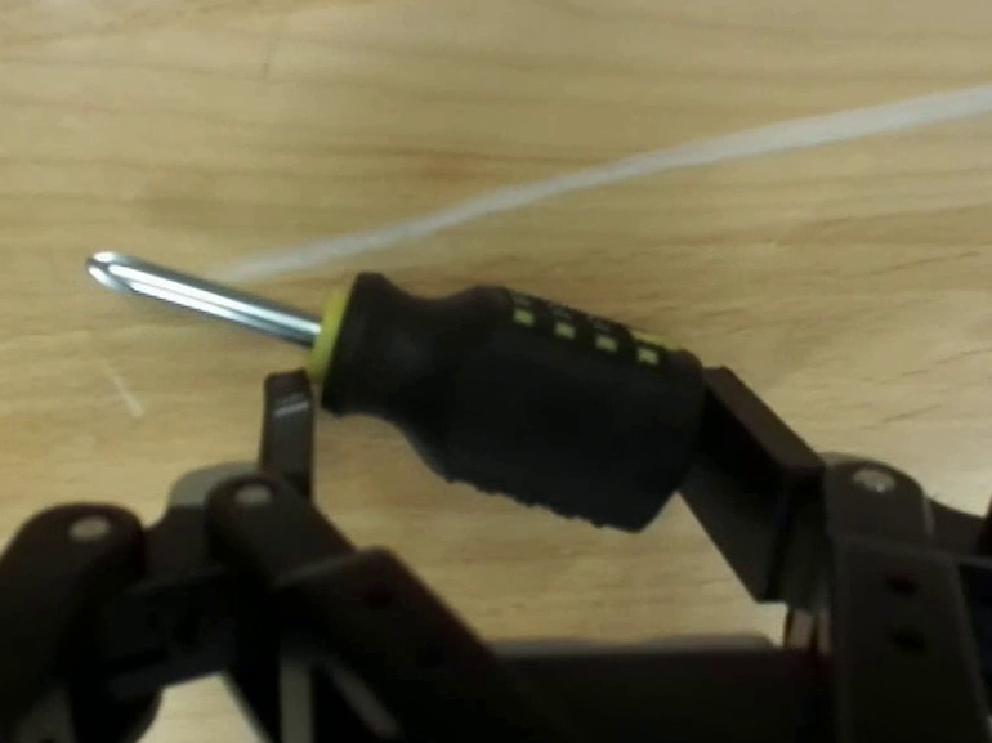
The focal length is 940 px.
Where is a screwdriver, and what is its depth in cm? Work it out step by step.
Position in the image: (543, 402)
Opposite edges: (87, 262), (692, 450)
Span in the image = sqrt((692 - 87)^2 + (450 - 262)^2) = 634 px
Real span: about 10.3 cm
Distance = focal length * real span / span in the image = 940 * 10.3 / 634 = 15.3 cm
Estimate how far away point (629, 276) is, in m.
0.161
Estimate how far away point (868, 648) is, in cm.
8.6
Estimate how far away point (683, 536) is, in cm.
17.5
